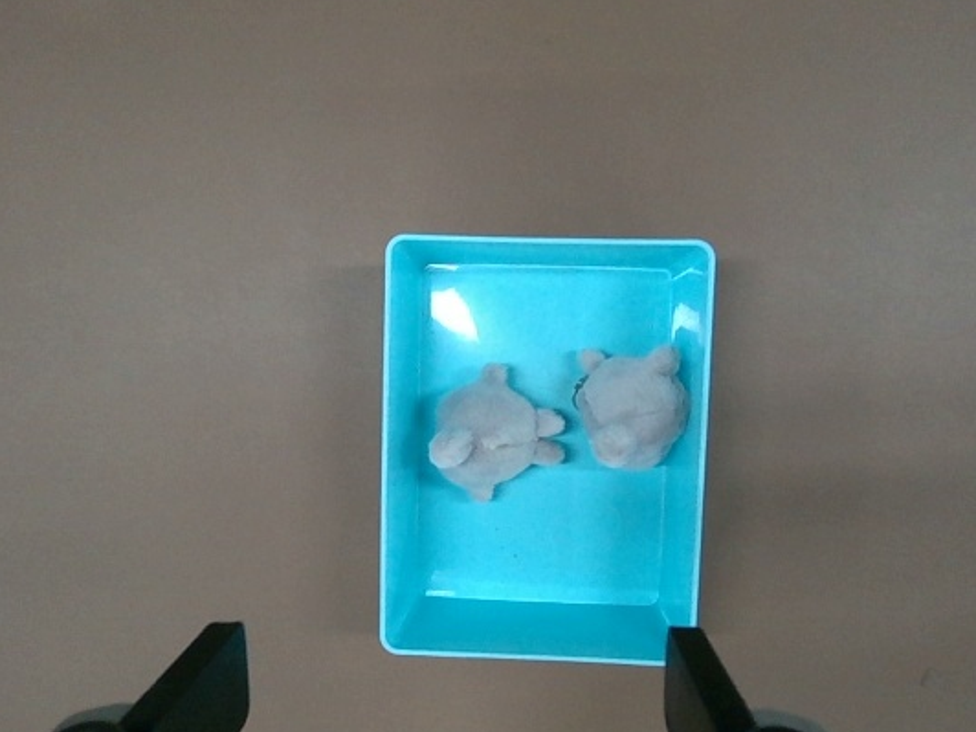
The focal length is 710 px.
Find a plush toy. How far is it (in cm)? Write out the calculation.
Location: (485, 444)
Opposite edges: (452, 480), (529, 402)
Span in pixels = √((529 - 452)² + (480 - 402)²) = 110 px
Physical span ≈ 9.0 cm
Distance from the camera = focal length · physical span / span in pixels = 710 · 9.0 / 110 = 58.1 cm
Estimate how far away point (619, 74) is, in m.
0.609
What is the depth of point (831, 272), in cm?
61.3
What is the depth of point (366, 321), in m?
0.634
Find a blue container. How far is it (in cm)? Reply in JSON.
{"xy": [575, 565], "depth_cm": 64.2}
